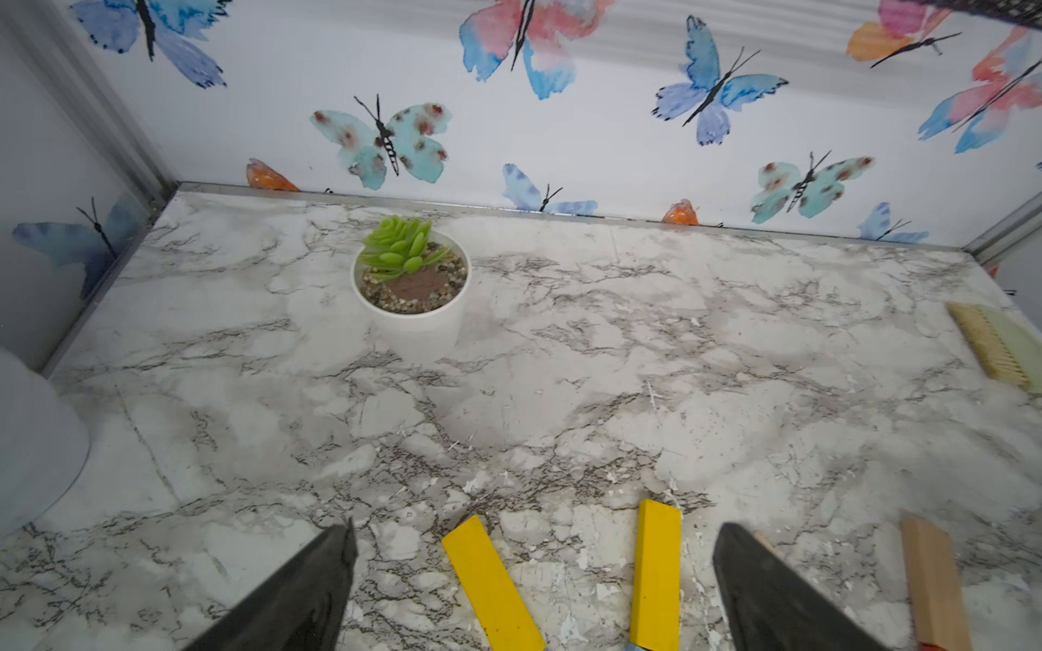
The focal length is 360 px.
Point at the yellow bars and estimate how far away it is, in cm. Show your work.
Position in the image: (490, 586)
Endpoints: (470, 603), (512, 581)
Apparent span = √((512 - 470)² + (603 - 581)²) = 47 px
Actual span ≈ 3.0 cm
Distance from the camera = focal length · actual span / apparent span = 360 · 3.0 / 47 = 23.0 cm
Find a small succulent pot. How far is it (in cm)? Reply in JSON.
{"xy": [415, 287], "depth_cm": 28.1}
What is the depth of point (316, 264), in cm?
38.2
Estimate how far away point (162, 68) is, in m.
0.355
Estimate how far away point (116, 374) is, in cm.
29.8
